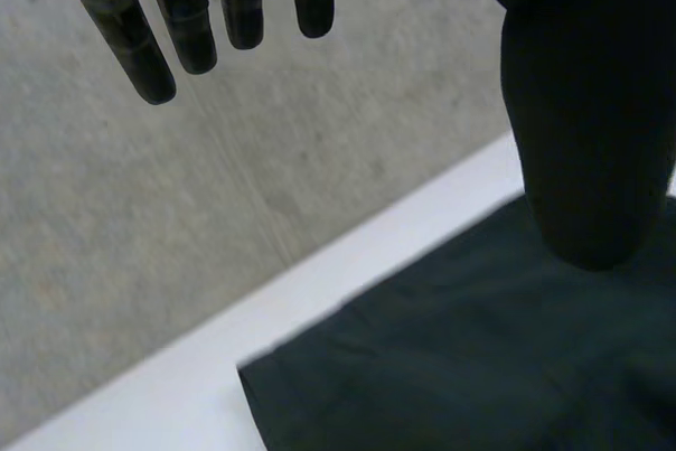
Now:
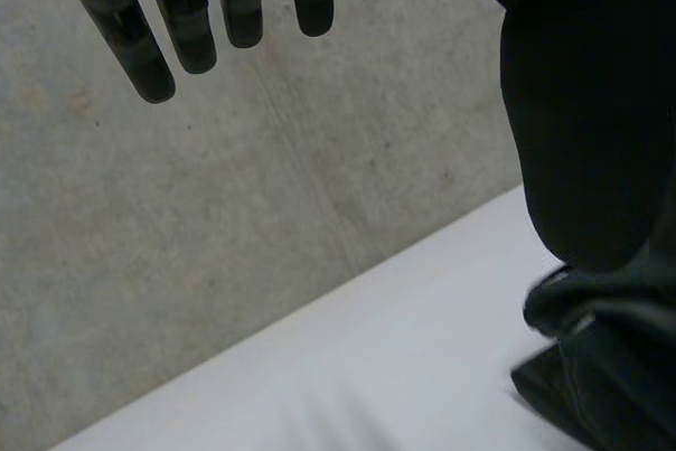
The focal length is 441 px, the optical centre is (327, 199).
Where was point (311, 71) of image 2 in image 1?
[238, 59]
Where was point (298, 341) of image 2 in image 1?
[232, 344]
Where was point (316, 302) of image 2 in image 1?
[250, 298]
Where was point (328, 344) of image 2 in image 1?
[262, 347]
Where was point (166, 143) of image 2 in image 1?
[79, 140]
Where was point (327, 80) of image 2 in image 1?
[255, 69]
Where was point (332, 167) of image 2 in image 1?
[263, 160]
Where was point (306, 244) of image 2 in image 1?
[237, 240]
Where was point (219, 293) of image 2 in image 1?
[148, 296]
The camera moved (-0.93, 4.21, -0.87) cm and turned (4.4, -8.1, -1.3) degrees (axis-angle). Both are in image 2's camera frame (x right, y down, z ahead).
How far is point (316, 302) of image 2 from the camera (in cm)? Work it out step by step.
In image 1: (250, 298)
Lens distortion: small
With the camera's turn undone = (250, 298) rotated by (-4.4, 8.1, 1.3) degrees = (310, 331)
Parallax in y = 331 − 302 = 29 px
Pixels from centre = 331 − 199 = 132 px
Depth = (focal length × move down − pixels from centre × move ahead) / parallax = (441 × 4.21 − 132 × (-0.87)) / 29 = (1856.61 − (-114.84)) / 29 = 1971.45 / 29 = 68.0 cm
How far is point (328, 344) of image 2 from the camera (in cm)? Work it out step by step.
In image 1: (262, 347)
Lens distortion: small
With the camera's turn undone = (262, 347) rotated by (-4.4, 8.1, 1.3) degrees = (320, 383)
Parallax in y = 383 − 344 = 39 px
Pixels from centre = 383 − 199 = 184 px
Depth = (focal length × move down − pixels from centre × move ahead) / parallax = (441 × 4.21 − 184 × (-0.87)) / 39 = (1856.61 − (-160.08)) / 39 = 2016.69 / 39 = 51.7 cm
